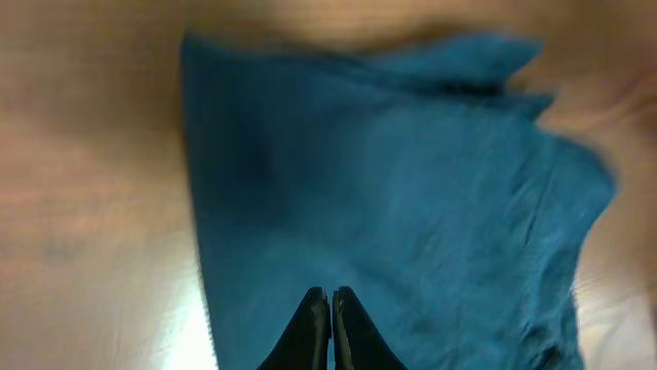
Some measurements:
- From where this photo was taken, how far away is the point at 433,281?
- 9.3 inches.
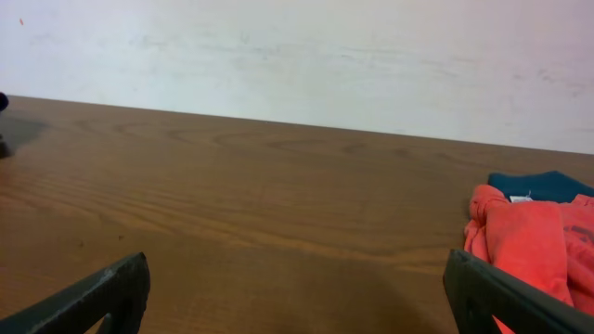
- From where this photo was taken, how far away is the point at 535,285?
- 10.1 inches.
